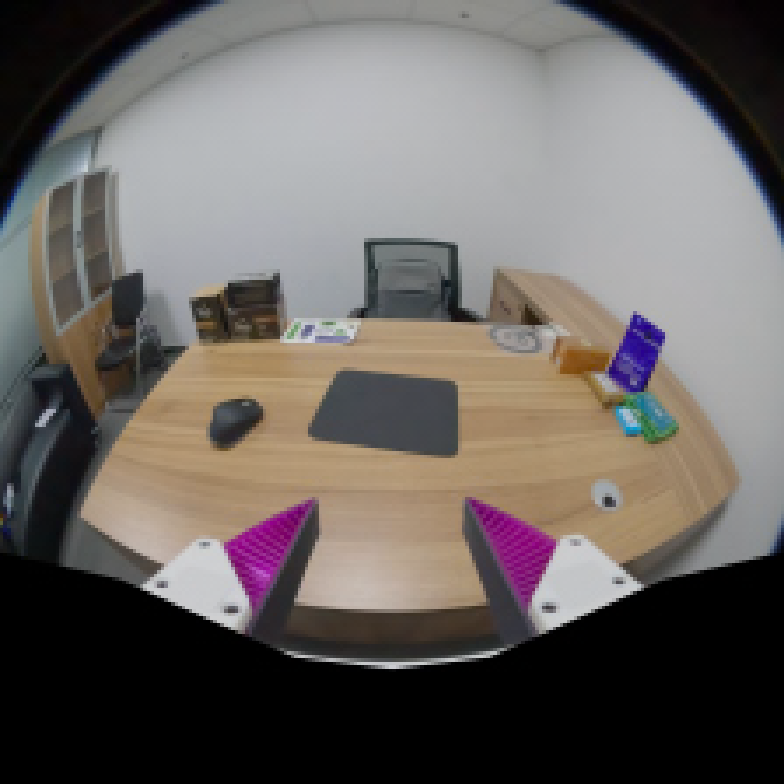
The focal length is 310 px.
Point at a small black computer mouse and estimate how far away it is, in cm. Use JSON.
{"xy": [236, 421], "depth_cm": 46.9}
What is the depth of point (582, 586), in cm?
6.6
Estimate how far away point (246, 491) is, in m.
0.403
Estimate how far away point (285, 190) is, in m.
1.487
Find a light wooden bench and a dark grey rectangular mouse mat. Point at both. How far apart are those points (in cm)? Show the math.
Light wooden bench: at (211, 498), depth ≈ 38.2 cm
Dark grey rectangular mouse mat: at (386, 411), depth ≈ 55.9 cm
Offset across the image ≈ 29.0 cm
Depth offset = 55.9 - 38.2 = 17.7 cm
Distance = √(offset across the image² + depth offset²) = √(29.0² + 17.7²) = 34.0 cm
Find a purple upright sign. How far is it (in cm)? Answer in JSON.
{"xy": [635, 351], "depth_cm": 60.8}
